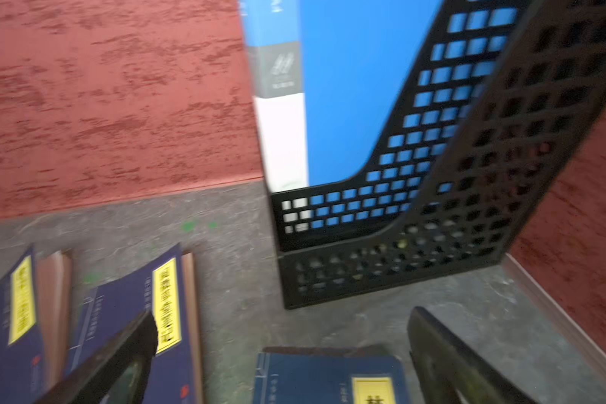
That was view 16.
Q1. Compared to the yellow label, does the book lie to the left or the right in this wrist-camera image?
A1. right

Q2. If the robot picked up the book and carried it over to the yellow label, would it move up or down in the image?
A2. up

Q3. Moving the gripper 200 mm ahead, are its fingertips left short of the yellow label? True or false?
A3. False

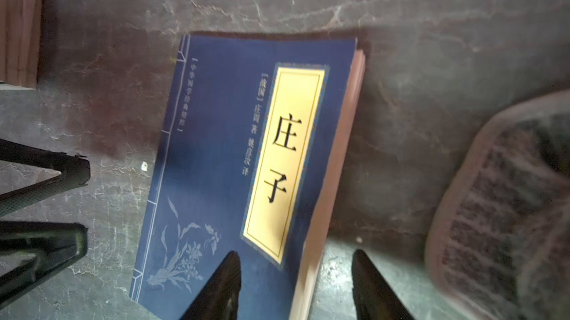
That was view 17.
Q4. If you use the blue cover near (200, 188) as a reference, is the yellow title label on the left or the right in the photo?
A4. right

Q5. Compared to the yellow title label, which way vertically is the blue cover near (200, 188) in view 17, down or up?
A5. down

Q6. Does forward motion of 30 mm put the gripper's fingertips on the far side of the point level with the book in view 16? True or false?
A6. False

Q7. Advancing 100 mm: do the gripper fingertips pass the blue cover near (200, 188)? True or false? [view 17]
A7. True

